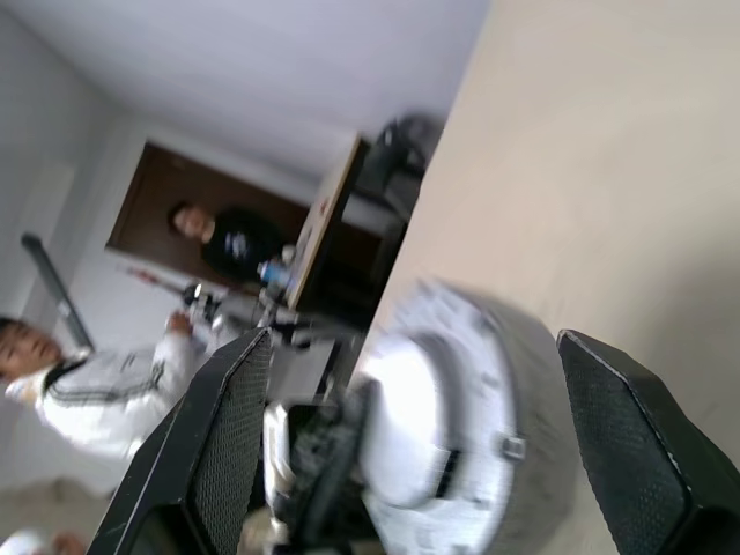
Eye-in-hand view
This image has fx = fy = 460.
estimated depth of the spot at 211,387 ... 7.7 centimetres.
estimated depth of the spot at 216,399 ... 7.5 centimetres.
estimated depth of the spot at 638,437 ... 7.3 centimetres.
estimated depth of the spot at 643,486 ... 7.2 centimetres.
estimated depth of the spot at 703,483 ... 6.3 centimetres.
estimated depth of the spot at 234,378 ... 8.2 centimetres.
